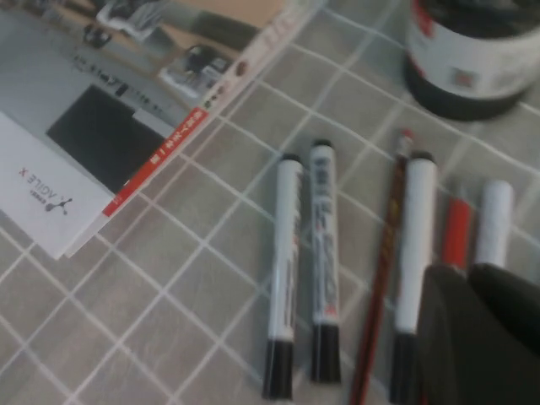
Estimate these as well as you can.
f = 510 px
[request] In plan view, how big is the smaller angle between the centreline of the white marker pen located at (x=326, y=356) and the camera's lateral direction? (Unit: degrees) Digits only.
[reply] 88
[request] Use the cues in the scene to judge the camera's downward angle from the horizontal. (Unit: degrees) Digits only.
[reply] 66
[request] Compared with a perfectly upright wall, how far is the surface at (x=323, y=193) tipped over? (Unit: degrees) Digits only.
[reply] 78
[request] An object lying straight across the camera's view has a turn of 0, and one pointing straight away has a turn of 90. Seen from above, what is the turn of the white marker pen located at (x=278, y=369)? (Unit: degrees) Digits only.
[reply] 86
